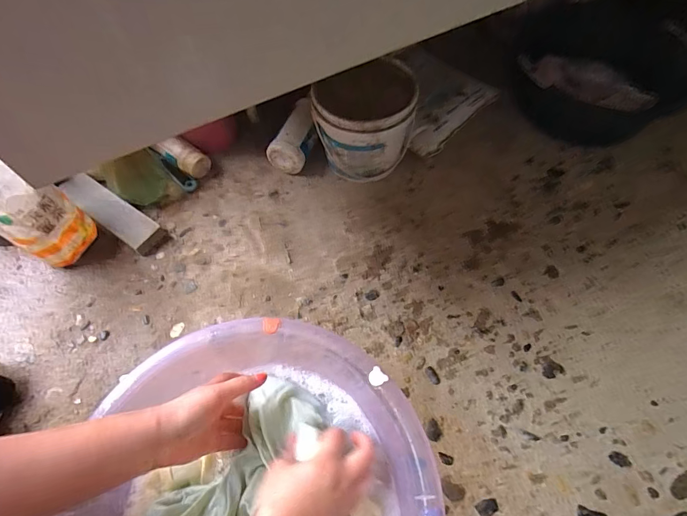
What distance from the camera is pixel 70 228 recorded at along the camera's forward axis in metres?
0.574

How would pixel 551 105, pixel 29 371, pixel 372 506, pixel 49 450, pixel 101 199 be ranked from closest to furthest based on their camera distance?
pixel 49 450, pixel 372 506, pixel 29 371, pixel 101 199, pixel 551 105

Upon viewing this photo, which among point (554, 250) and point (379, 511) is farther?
point (554, 250)

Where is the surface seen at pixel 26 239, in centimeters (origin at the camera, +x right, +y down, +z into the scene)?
(-43.8, -2.5, 52.5)

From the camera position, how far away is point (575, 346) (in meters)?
0.533

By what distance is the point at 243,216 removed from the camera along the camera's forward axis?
25.87 inches

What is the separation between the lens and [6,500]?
0.889 ft

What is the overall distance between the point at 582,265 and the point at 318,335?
0.444m

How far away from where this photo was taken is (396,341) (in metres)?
0.548

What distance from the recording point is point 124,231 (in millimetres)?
608

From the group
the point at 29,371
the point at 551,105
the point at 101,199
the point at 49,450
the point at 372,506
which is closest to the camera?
the point at 49,450

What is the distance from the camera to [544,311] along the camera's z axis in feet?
1.841

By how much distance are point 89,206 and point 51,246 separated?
9.6 cm

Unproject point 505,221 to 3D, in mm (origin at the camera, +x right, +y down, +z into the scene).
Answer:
(271, -61, 637)

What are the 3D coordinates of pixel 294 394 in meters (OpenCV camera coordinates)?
(-0.059, 0.161, 0.450)

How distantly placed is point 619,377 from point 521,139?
0.439 metres

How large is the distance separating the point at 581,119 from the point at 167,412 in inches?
31.79

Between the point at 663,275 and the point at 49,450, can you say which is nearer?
the point at 49,450

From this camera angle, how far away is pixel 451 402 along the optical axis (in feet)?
1.657

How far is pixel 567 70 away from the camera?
0.739 m

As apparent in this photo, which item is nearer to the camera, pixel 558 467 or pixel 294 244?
pixel 558 467

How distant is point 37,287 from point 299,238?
1.355 feet

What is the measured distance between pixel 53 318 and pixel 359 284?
1.509ft
